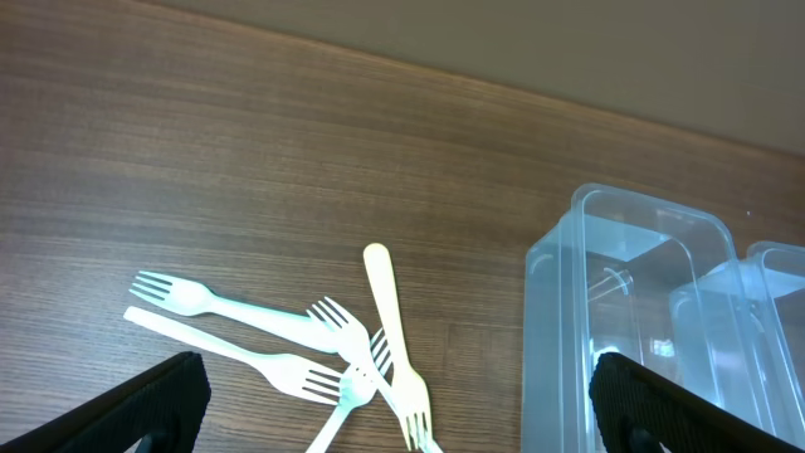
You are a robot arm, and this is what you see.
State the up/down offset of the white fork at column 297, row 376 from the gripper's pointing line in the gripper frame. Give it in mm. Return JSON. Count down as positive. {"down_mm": 156}
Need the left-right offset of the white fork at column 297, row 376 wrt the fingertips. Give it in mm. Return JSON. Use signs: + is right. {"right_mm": -76}
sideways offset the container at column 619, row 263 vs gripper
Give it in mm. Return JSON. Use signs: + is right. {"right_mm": 208}
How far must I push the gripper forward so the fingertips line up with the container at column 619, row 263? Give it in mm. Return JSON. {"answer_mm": 264}
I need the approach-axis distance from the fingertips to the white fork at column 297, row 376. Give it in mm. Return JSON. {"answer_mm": 148}
